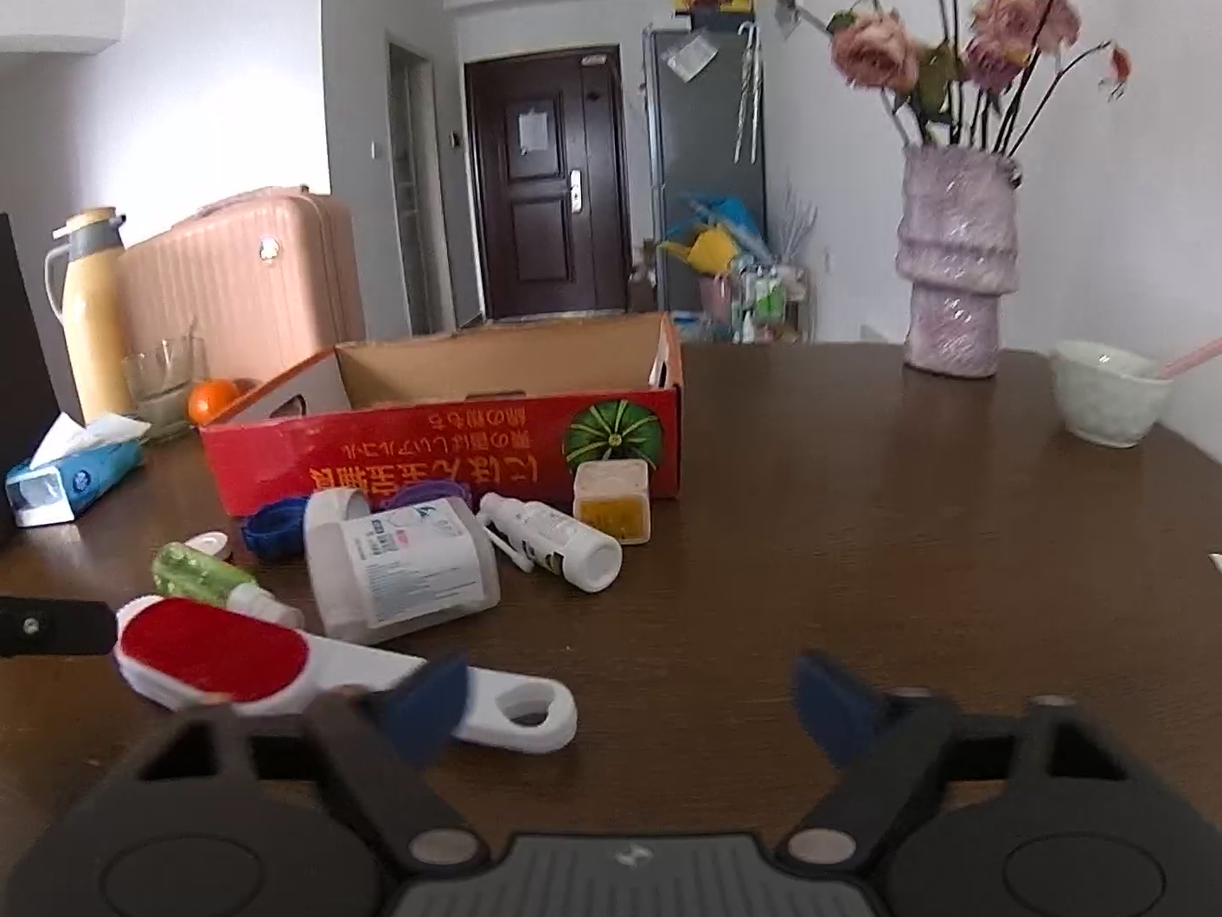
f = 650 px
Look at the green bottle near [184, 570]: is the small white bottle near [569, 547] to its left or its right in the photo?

right

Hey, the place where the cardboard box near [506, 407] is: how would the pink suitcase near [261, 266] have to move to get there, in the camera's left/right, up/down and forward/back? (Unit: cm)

right by 33.9, then down by 20.8, then back by 22.5

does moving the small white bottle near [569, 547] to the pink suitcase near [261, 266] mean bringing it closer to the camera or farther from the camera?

farther

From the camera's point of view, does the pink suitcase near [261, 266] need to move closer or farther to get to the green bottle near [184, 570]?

closer

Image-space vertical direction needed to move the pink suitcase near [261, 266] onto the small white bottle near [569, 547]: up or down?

down

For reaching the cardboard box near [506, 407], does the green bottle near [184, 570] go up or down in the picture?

up

